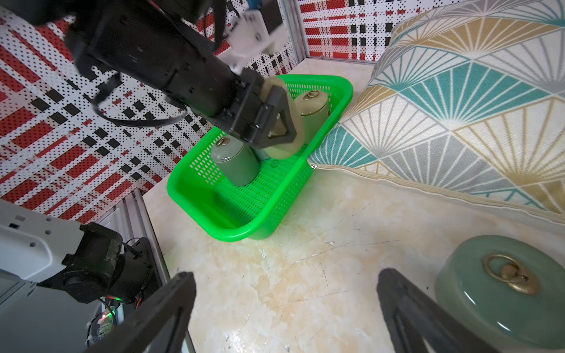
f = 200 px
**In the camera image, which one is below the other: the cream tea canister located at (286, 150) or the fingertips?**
The fingertips

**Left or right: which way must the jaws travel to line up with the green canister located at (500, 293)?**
Right

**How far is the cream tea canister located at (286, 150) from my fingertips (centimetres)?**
21.1 centimetres

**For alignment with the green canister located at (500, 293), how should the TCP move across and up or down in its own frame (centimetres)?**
Right by 17.7 centimetres; down by 6.5 centimetres

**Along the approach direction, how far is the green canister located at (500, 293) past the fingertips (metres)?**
0.041 metres

